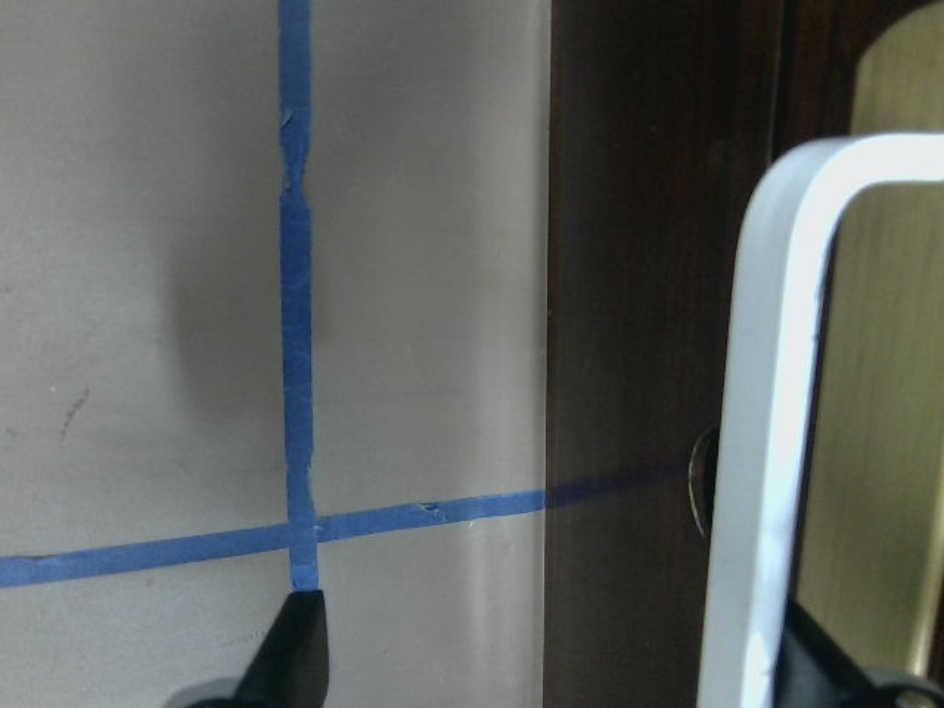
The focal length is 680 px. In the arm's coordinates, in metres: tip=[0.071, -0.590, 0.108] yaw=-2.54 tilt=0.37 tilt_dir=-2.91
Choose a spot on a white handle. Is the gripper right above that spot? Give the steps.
White handle: at (801, 198)
Spot straight below the gripper: (410, 444)
Error right in the image ≈ 0.038 m
Error up in the image ≈ 0.092 m
Image right, in the arm's axes = (cos(yaw), sin(yaw)) = (cos(-2.54), sin(-2.54)) = (-0.824, -0.566)
Image up, in the arm's axes = (-sin(yaw), cos(yaw)) = (0.566, -0.824)
Move = error right * image right + error up * image up = 0.038 * (-0.824, -0.566) + 0.092 * (0.566, -0.824) = (0.021, -0.097) m
Goal = tip + move = (0.071, -0.590) + (0.021, -0.097) = (0.092, -0.687) m
Distance to move = sqrt(0.021^2 + (-0.097)^2) = 0.099 m
Lined up (within 0.02 m)? 0.099 >= 0.02, so no
